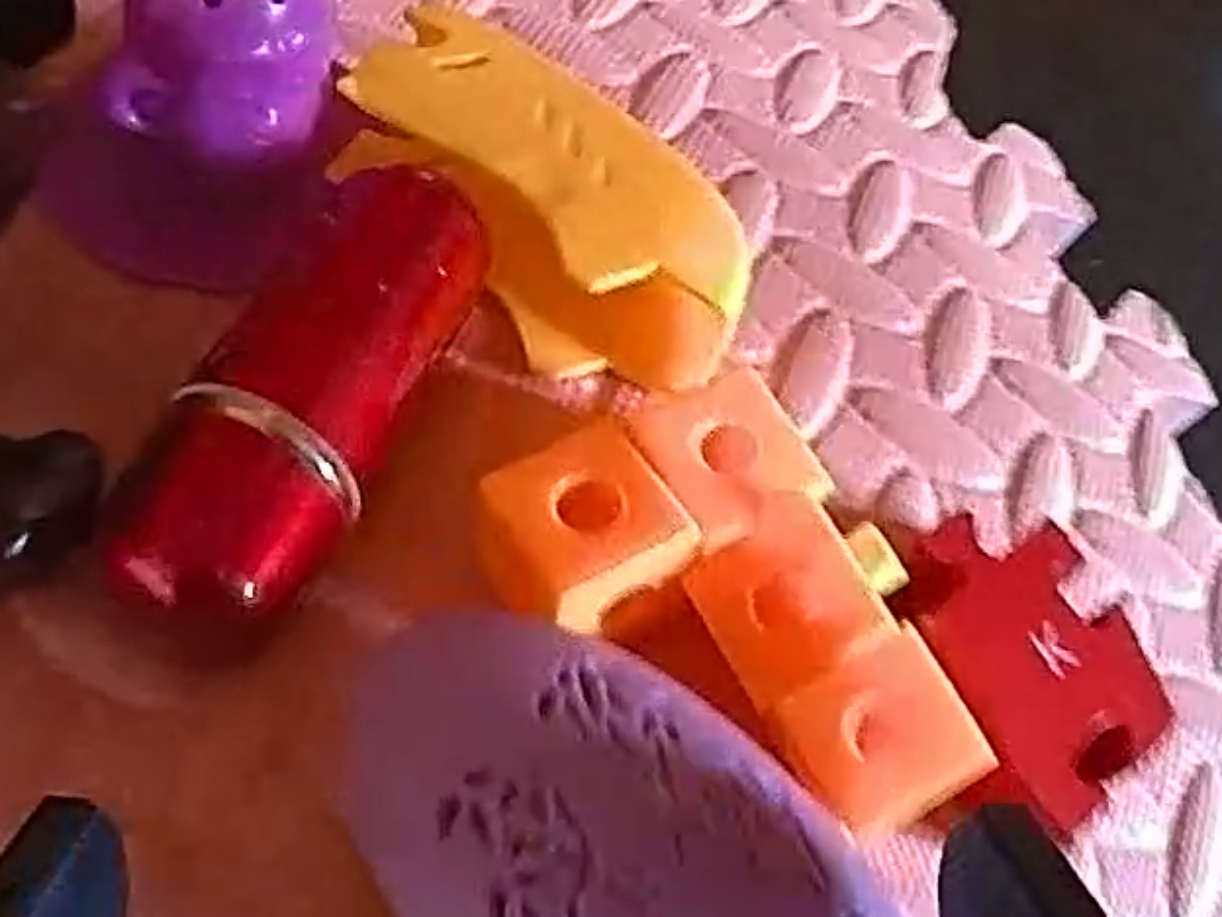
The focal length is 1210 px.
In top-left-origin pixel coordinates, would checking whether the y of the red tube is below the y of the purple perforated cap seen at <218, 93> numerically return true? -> no
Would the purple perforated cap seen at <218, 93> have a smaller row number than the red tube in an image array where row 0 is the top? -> yes
